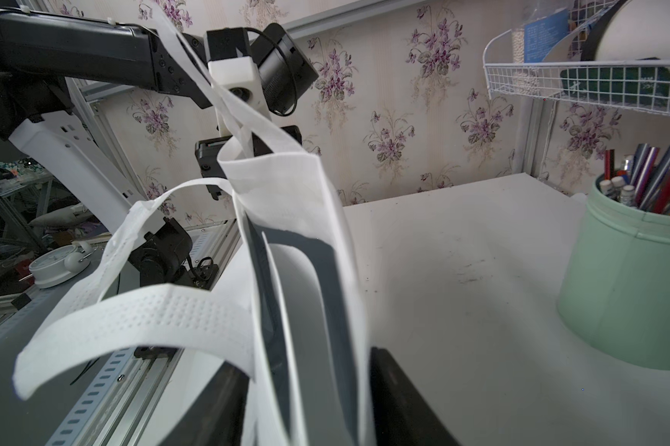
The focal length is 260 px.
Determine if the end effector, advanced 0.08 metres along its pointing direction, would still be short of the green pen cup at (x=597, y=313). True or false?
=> true
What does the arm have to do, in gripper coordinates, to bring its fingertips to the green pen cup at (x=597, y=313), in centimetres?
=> Measured from the fingertips in the gripper's frame, the green pen cup at (x=597, y=313) lies 29.8 centimetres to the right, 11.4 centimetres down and 13.3 centimetres forward.
